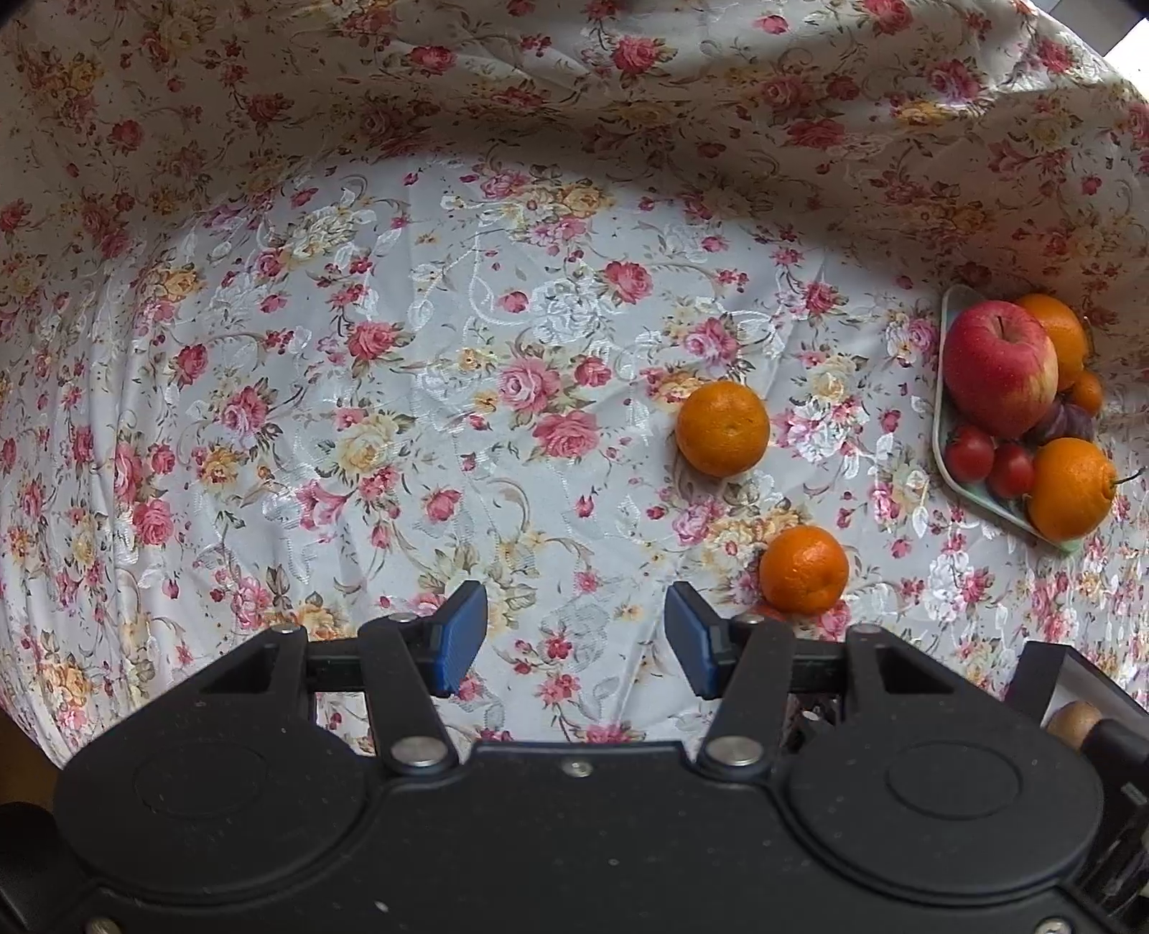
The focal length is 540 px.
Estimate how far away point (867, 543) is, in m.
0.256
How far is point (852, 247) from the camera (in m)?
0.288
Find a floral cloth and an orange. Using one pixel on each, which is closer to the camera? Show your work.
Floral cloth: at (368, 297), depth ≈ 25.5 cm
Orange: at (724, 426), depth ≈ 22.4 cm
Comparison: 22.4 < 25.5
Closer: orange
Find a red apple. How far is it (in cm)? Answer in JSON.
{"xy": [999, 371], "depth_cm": 21.6}
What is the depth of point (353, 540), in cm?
23.2
